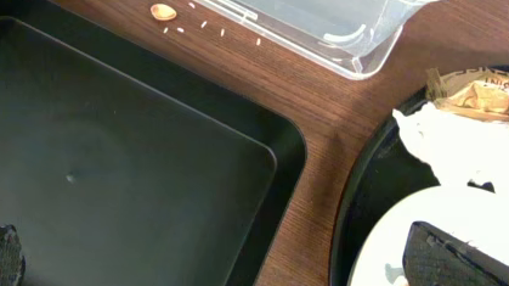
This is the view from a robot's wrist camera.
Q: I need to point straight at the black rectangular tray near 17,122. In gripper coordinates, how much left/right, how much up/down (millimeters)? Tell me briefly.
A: The gripper should go 142 millimeters left and 62 millimeters down.
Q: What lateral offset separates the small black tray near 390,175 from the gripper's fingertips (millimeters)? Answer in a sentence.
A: Measured left/right from the fingertips, the small black tray near 390,175 sits 128 millimeters right.
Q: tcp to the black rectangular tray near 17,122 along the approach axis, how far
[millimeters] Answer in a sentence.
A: Ignoring sideways offset, the black rectangular tray near 17,122 is ahead of the fingertips along the gripper's axis by 176 millimeters.
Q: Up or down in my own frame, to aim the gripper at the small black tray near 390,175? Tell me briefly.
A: Move down.
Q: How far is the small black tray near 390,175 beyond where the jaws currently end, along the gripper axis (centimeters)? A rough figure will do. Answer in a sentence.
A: To be level with the small black tray near 390,175, the gripper must still advance 17 centimeters.
